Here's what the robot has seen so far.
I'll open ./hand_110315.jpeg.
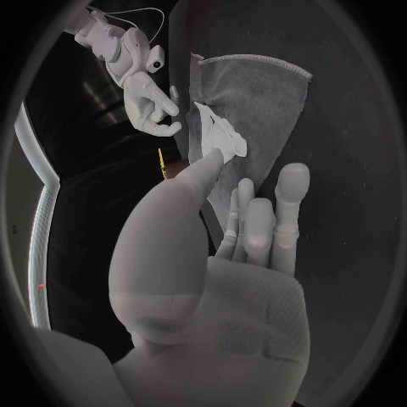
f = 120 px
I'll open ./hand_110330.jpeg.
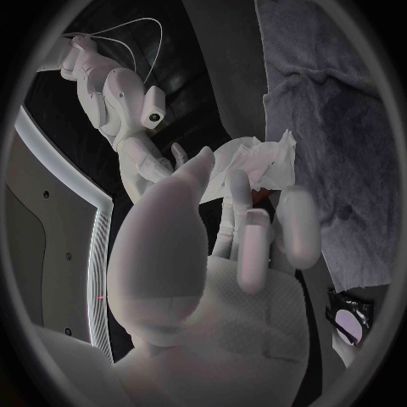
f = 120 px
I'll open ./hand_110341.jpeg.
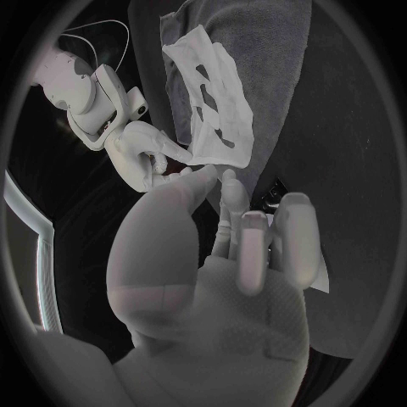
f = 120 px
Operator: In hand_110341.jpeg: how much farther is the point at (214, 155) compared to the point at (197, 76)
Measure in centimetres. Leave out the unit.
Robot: 7.6
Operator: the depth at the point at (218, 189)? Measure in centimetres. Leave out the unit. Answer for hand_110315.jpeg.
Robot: 28.9
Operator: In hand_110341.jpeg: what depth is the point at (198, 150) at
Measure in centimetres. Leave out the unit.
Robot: 25.1
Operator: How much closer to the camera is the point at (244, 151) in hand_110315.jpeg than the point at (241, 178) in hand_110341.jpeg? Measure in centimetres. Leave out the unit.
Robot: 5.7
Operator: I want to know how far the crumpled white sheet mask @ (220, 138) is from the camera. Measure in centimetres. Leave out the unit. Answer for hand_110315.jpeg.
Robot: 21.0
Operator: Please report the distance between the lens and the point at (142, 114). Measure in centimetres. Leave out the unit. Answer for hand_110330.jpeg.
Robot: 15.4
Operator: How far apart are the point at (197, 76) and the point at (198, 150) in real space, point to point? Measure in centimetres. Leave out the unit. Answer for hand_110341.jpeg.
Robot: 12.7
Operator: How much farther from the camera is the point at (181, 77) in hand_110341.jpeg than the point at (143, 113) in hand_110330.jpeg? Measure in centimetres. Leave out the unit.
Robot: 2.5
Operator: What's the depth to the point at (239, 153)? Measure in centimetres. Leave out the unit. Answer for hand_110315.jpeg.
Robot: 16.4
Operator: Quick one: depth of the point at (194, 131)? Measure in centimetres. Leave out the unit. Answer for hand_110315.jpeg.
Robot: 32.9
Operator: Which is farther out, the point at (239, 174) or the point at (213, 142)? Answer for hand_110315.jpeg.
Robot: point at (213, 142)
